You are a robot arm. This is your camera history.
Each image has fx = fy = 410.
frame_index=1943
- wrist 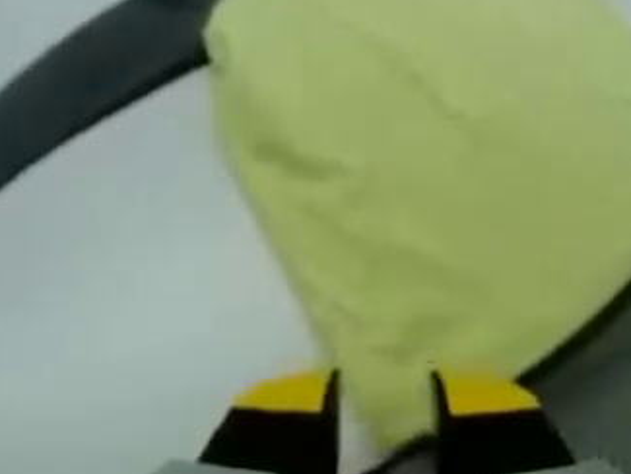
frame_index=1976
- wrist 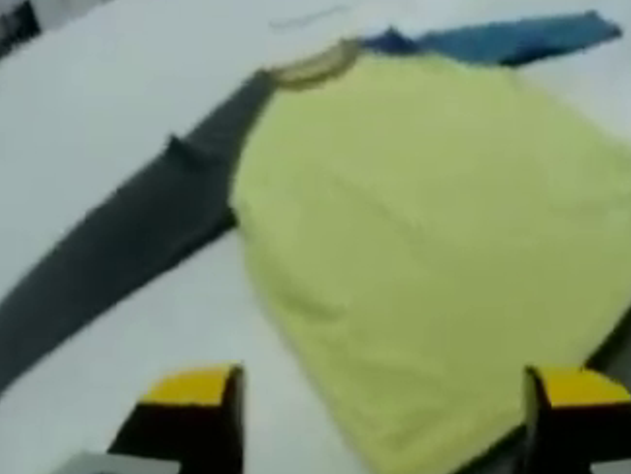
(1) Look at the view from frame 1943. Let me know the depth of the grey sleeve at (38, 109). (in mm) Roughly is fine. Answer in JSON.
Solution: {"value_mm": 235}
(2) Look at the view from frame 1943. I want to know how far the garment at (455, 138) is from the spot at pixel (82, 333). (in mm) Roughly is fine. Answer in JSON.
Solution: {"value_mm": 212}
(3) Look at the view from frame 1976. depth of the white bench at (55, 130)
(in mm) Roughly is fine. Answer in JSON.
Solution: {"value_mm": 486}
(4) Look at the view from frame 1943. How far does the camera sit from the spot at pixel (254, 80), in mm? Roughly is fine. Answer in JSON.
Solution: {"value_mm": 226}
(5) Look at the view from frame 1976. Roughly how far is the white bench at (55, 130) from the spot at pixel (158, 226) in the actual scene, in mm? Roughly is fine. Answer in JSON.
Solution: {"value_mm": 302}
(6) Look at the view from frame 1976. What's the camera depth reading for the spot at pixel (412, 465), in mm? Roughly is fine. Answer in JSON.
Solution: {"value_mm": 204}
